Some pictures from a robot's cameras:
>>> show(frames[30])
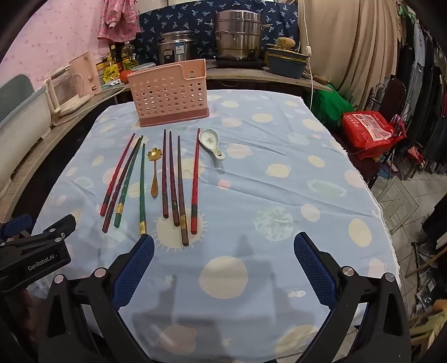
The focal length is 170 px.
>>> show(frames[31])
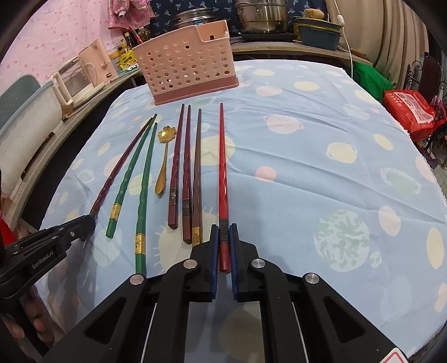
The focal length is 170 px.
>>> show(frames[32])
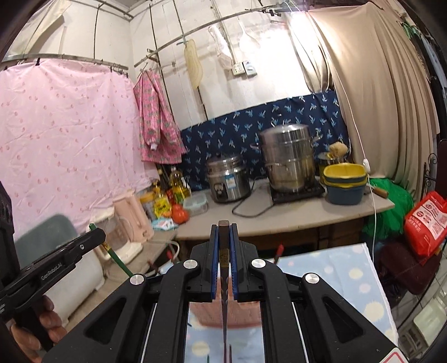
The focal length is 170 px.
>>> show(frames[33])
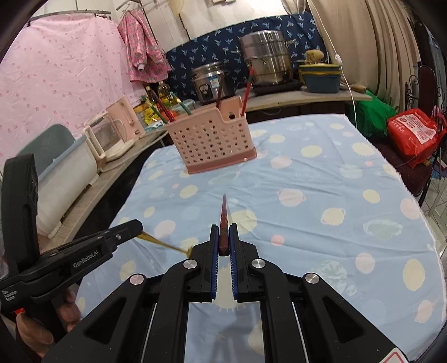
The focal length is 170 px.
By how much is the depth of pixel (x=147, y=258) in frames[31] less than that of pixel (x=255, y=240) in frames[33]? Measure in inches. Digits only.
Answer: 4.4
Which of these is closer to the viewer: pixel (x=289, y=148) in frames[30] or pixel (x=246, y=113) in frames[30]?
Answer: pixel (x=289, y=148) in frames[30]
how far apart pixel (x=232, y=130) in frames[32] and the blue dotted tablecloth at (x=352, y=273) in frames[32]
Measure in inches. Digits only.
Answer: 41.8
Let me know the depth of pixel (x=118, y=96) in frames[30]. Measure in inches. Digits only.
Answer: 27.5
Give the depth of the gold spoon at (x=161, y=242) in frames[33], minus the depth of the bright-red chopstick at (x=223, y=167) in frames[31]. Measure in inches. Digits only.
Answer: 4.9
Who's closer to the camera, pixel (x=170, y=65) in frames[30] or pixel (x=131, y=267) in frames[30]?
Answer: pixel (x=131, y=267) in frames[30]
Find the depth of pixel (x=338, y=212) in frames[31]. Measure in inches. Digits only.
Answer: 4.7
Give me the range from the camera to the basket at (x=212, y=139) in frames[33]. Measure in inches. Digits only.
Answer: 15.1
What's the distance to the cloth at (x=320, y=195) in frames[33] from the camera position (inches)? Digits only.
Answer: 10.1
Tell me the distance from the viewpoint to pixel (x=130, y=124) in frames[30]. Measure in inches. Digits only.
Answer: 16.3
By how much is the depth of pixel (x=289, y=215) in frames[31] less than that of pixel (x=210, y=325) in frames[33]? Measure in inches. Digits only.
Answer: 1.2
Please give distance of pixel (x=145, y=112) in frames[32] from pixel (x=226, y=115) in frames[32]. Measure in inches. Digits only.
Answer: 22.5
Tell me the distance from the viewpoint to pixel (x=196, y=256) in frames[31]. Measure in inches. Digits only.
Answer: 3.2
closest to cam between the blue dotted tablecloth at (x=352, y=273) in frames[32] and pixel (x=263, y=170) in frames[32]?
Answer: blue dotted tablecloth at (x=352, y=273) in frames[32]
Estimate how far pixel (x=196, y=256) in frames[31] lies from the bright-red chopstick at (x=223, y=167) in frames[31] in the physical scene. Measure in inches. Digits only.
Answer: 3.9
